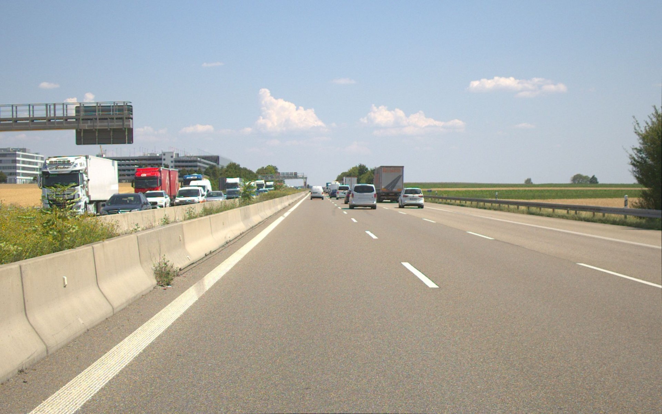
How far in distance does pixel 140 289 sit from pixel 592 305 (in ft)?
19.6

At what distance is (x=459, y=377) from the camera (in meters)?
9.59

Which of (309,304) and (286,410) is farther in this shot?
(309,304)

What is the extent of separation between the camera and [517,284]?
19072 millimetres

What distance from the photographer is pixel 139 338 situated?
11875 mm

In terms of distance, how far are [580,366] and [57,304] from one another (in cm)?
493

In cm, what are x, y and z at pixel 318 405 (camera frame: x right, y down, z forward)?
(-7, 143, 838)

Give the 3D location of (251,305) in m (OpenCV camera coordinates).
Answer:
(-1.00, 1.32, 15.33)

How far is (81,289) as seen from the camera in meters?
12.5

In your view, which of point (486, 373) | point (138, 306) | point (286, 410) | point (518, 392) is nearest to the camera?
point (286, 410)

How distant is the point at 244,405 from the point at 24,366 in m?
2.11

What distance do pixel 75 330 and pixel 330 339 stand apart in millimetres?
2514

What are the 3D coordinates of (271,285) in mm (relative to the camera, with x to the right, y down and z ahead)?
(-889, 1279, 18383)

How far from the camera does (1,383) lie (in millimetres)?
8684

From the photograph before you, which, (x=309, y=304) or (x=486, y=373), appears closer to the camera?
(x=486, y=373)

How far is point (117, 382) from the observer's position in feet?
30.2

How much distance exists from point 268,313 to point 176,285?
4.14 m

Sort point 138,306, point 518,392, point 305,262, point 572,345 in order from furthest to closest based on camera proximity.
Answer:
1. point 305,262
2. point 138,306
3. point 572,345
4. point 518,392

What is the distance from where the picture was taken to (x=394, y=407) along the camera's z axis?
8.29m

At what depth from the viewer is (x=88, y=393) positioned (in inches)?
342

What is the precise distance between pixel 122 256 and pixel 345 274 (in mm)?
6025

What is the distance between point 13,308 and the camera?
9802mm

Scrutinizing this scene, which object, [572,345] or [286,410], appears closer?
[286,410]
